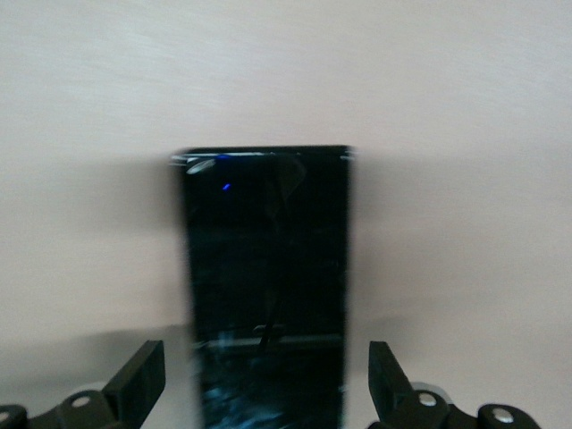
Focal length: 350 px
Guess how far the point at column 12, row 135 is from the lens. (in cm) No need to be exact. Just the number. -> 12
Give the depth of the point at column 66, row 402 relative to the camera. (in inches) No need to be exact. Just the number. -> 4
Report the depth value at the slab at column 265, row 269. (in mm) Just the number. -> 146
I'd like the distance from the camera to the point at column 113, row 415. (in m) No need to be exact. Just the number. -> 0.11
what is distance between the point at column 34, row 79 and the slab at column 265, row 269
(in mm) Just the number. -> 109
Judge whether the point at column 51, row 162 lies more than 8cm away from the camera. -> yes
